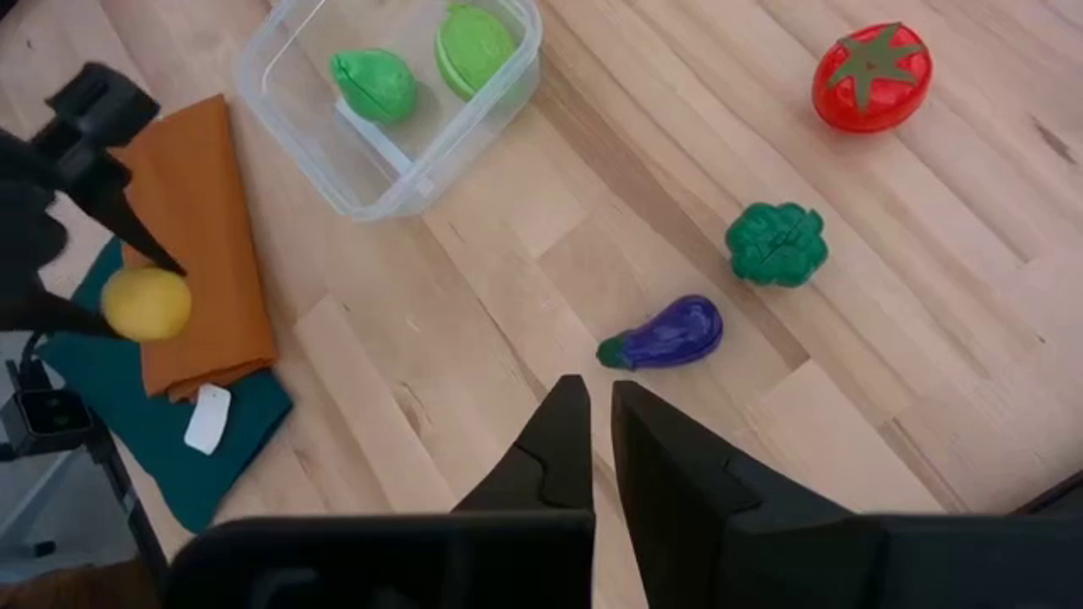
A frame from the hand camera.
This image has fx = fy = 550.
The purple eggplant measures 29 millimeters across.
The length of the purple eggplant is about 63 millimeters.
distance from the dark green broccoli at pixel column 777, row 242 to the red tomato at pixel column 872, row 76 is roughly 98 millimeters
